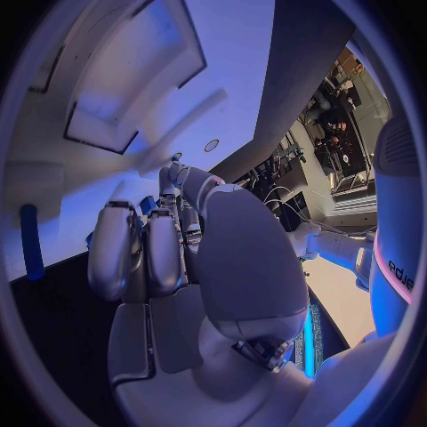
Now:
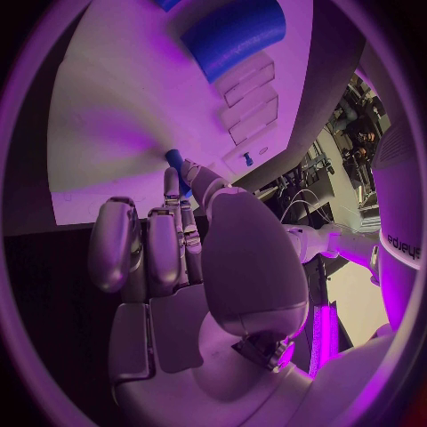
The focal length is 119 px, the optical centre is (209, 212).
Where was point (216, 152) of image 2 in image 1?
[117, 165]
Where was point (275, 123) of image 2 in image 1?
[223, 92]
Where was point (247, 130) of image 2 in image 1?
[136, 111]
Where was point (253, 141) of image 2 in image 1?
[182, 132]
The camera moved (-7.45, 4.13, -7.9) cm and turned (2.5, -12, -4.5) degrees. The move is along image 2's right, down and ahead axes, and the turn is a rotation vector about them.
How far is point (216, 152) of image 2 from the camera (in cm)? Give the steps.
Match in image 1: (117, 165)
Lens distortion: too large to triangulate
Estimated depth ≈ 18.5 cm
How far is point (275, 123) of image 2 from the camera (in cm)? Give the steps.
Match in image 1: (223, 92)
Lens distortion: too large to triangulate
Estimated depth ≈ 16.5 cm
